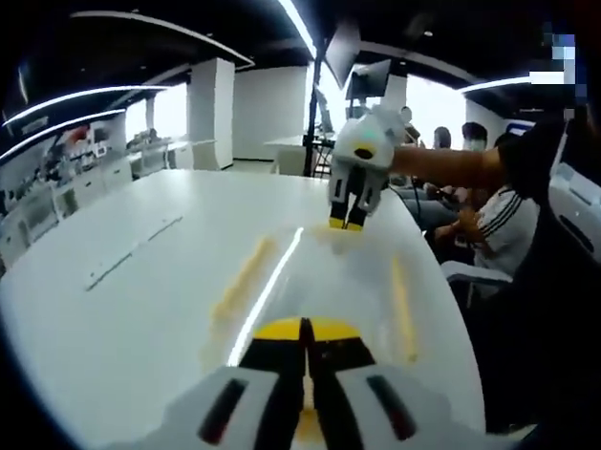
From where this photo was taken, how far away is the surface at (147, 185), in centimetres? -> Close to 66.5 centimetres.
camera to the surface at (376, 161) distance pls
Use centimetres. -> Roughly 23.0 centimetres from the viewpoint.
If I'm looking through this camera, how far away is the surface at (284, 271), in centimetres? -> The camera is 29.3 centimetres from the surface at (284, 271).
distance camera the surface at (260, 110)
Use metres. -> Approximately 4.322 metres.
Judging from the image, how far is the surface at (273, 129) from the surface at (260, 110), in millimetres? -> Roughly 624 millimetres.
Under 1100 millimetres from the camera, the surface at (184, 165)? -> No.
